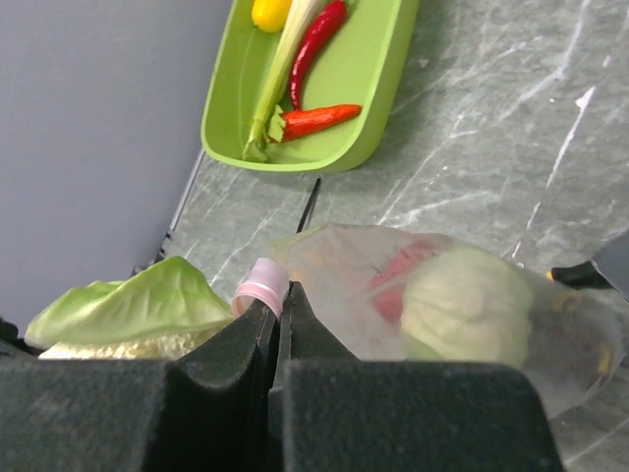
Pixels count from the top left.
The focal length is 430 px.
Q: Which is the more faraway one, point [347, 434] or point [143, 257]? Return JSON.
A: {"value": "point [143, 257]"}
